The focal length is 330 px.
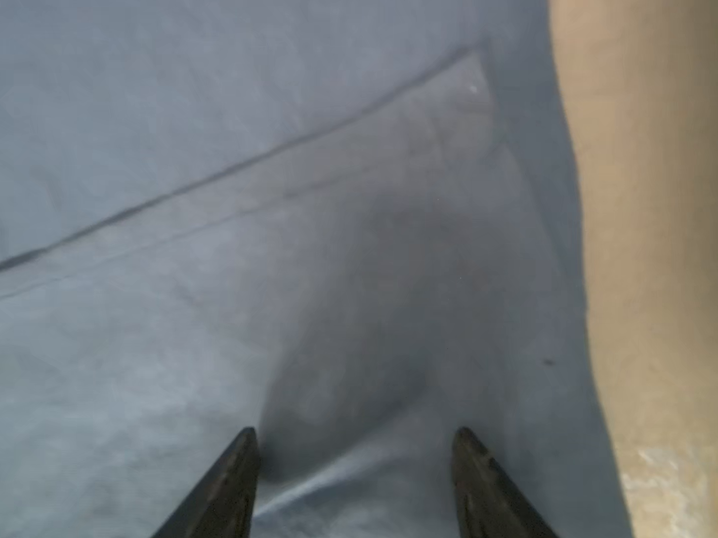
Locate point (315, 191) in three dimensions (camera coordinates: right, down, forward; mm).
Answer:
(-14, -23, 104)

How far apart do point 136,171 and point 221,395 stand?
0.08m

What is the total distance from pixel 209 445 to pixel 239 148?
0.10 metres

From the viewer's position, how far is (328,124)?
10.1 centimetres

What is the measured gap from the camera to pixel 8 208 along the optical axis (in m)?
0.12

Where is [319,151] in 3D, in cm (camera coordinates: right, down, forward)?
(-1.2, -3.4, 10.2)

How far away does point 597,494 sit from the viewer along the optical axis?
99 mm

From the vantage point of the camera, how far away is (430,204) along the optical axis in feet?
0.33

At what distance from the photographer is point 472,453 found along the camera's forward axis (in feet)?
0.28

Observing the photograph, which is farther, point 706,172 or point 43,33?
point 43,33

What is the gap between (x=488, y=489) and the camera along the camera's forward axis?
0.07 m

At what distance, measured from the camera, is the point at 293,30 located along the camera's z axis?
0.10 m

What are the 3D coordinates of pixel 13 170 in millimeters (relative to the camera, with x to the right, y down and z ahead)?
(-123, -33, 117)

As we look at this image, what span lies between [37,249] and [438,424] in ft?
0.49

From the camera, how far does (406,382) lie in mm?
106

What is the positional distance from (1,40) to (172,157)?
78 mm

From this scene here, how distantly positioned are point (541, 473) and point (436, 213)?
0.264 feet

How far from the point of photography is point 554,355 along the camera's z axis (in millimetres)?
99

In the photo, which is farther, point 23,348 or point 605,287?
point 23,348

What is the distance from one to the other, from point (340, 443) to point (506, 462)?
52 millimetres
